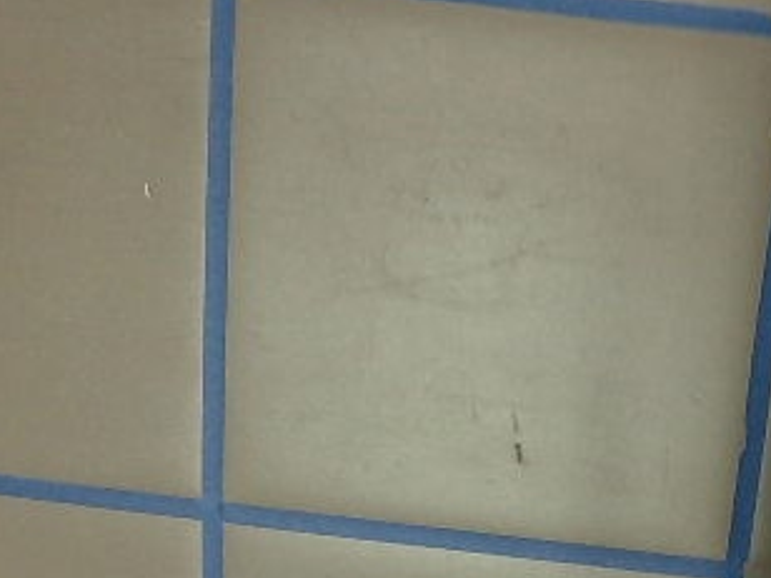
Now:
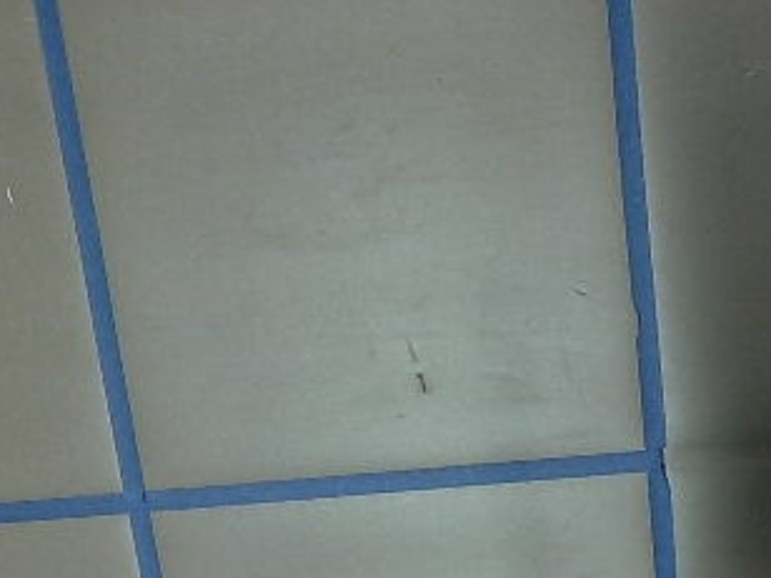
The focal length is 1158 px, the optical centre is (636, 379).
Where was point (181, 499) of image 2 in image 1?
[257, 516]
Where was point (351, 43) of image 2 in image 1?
[522, 114]
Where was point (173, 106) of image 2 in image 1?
[331, 138]
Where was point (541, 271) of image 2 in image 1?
[662, 371]
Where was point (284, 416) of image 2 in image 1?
[376, 458]
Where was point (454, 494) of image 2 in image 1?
[528, 565]
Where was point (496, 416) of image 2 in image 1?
[586, 500]
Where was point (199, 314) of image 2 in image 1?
[313, 344]
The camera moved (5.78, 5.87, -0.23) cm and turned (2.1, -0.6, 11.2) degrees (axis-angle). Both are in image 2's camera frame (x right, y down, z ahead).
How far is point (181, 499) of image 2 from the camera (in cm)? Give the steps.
Same point in image 1: (257, 516)
Lens distortion: small
Corrected for the turn = (257, 516) rotated by (-2.1, 0.6, -11.2) degrees = (306, 629)
Shift in y = 629 - 499 = 130 px
Pixels from centre = 629 - 379 = 250 px
Depth = (focal length · move down - pixels from centre · move ahead) / shift = (1158 · 5.87 - 250 · (-0.23)) / 130 = (6797.46 - (-57.5)) / 130 = 6854.96 / 130 = 52.7 cm
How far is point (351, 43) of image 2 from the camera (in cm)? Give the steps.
Same point in image 1: (522, 114)
Lens distortion: small
Corrected for the turn = (522, 114) rotated by (-2.1, 0.6, -11.2) degrees = (490, 184)
Shift in y = 184 - 43 = 141 px
Pixels from centre = 184 - 379 = -195 px
Depth = (focal length · move down - pixels from centre · move ahead) / shift = (1158 · 5.87 - (-195) · (-0.23)) / 141 = (6797.46 - 44.85) / 141 = 6752.61 / 141 = 47.9 cm
